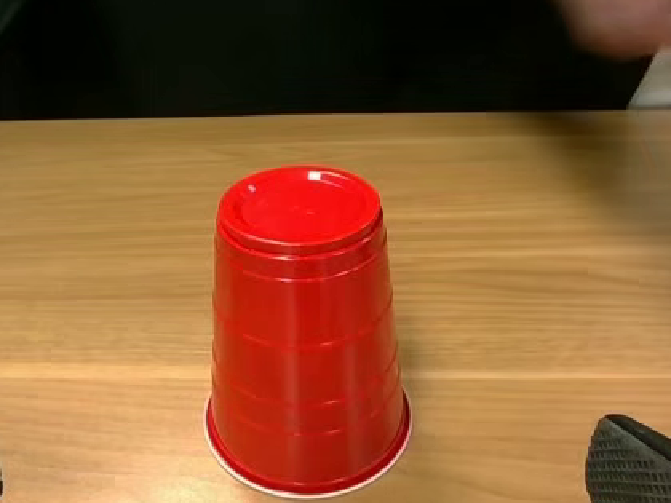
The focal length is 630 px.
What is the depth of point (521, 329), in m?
0.337
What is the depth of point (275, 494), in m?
0.258
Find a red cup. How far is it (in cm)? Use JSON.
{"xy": [307, 407], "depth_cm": 23.7}
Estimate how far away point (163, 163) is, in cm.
53.1
